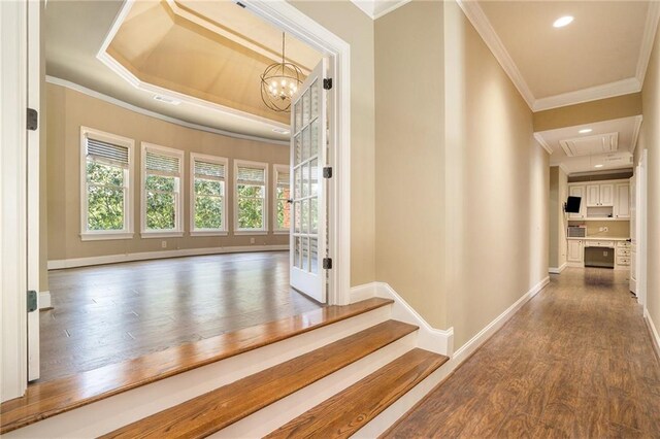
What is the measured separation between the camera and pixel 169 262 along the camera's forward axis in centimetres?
595

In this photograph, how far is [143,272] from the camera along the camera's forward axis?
4.65m

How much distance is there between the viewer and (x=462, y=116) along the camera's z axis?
2.64 meters

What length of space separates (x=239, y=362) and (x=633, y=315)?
490 centimetres

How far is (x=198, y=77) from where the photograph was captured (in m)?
5.79

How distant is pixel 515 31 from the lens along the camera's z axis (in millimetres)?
3146

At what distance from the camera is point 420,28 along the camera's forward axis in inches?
99.2

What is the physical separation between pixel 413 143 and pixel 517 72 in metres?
2.50

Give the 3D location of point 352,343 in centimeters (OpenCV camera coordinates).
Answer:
(16, 88, 219)

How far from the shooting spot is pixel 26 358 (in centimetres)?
125

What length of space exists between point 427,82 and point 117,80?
5127 mm

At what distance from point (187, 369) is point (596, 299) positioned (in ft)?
19.3

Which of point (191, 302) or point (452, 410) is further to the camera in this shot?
point (191, 302)

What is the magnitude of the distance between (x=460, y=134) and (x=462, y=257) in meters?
1.04

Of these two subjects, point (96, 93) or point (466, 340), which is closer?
point (466, 340)

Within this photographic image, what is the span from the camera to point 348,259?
2627mm

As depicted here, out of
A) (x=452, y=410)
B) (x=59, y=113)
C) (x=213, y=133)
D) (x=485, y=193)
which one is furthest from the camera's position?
(x=213, y=133)

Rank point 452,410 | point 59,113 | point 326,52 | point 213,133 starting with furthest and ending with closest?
point 213,133
point 59,113
point 326,52
point 452,410

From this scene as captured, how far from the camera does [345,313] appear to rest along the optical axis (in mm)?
2320

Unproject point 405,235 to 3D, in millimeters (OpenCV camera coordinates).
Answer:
(645, 136, 2627)

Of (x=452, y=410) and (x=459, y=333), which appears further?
(x=459, y=333)

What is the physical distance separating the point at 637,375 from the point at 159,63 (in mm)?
7142

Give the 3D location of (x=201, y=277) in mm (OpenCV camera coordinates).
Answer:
(-1740, 789, 4180)
